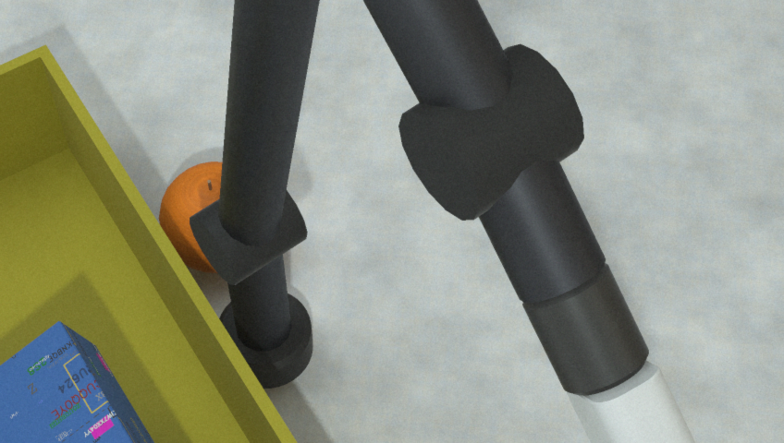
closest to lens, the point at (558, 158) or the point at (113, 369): the point at (558, 158)
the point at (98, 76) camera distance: 1267mm
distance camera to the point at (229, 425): 1096mm
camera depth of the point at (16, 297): 1152mm
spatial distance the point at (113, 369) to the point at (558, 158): 575mm
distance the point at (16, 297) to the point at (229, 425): 197mm
